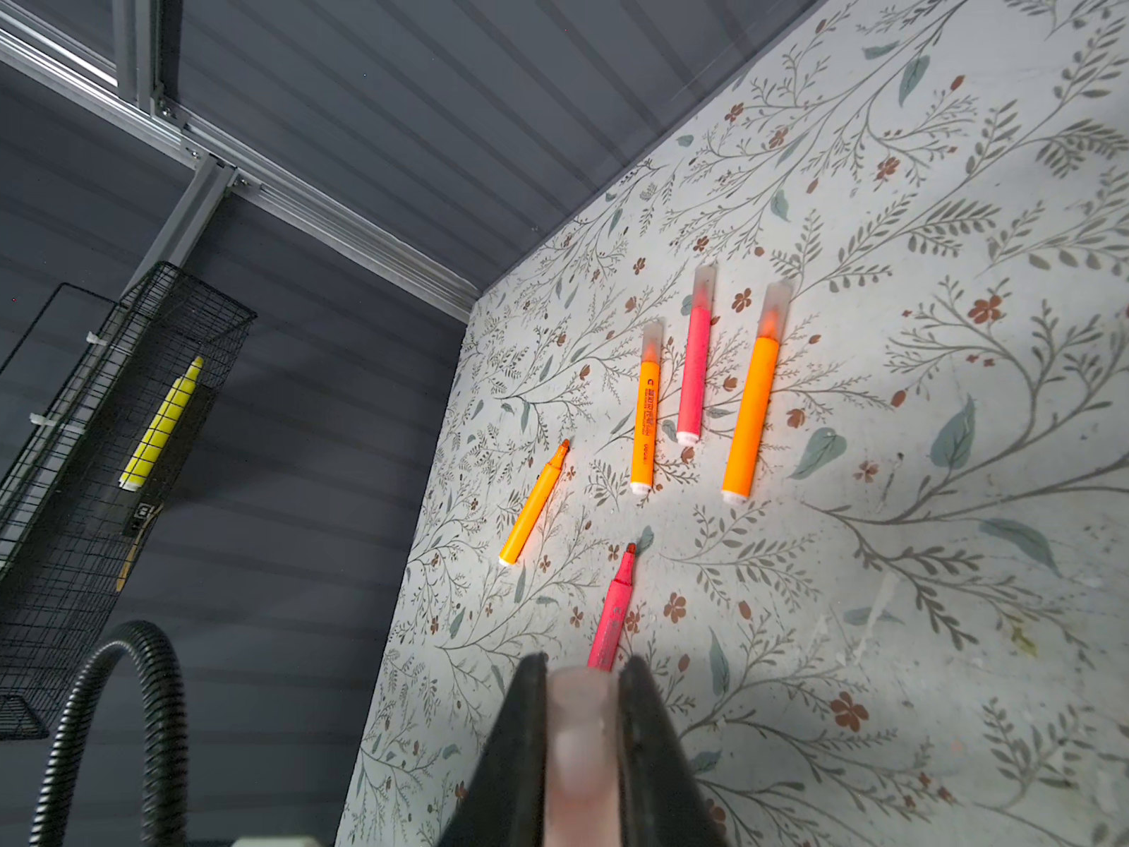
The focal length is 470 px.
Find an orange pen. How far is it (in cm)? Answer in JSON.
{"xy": [535, 507], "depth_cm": 43.1}
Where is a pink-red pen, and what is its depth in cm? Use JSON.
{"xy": [611, 615], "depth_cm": 31.5}
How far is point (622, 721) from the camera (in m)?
0.081
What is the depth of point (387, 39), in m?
0.498
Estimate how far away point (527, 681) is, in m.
0.084
